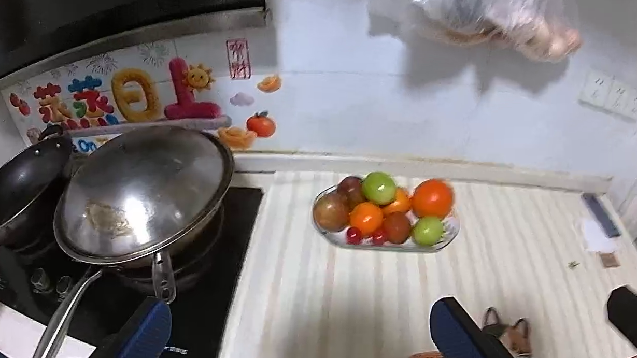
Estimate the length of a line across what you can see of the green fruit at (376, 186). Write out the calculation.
True span ≈ 6.1 cm
Edge pixels: (363, 180), (395, 195)
Span in pixels = √((395 - 363)² + (195 - 180)²) = 35 px
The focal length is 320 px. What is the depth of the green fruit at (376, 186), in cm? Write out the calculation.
Distance = focal length × true span / span in pixels = 320 × 6.1 / 35 = 55.8 cm
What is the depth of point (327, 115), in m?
0.612
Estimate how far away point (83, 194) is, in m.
0.387
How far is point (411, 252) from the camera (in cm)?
53.6
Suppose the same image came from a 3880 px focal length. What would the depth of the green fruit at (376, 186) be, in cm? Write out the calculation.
Distance = focal length × true span / span in pixels = 3880 × 6.1 / 35 = 676.2 cm
